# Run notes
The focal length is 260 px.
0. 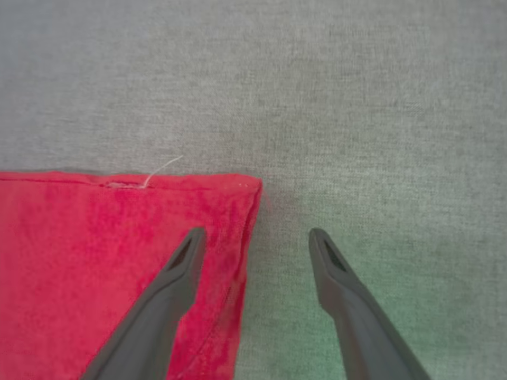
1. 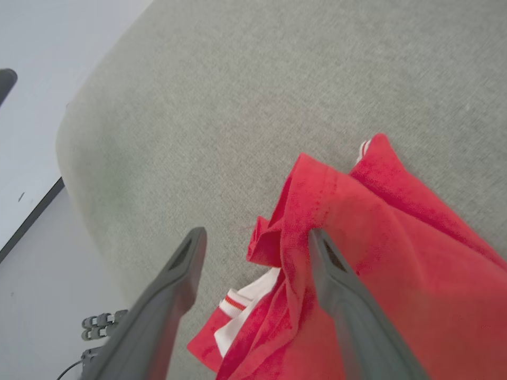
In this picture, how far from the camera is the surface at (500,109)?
14.9 centimeters.
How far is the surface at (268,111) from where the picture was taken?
21.6 centimeters.
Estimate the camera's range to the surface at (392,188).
15.1 centimeters.
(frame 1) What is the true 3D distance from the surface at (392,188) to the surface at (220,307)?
13.0 centimeters.
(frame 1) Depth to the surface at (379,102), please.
17.9 centimeters.
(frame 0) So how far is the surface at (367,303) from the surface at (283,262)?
5.4 centimeters.
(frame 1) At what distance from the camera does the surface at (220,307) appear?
17.1 centimeters.
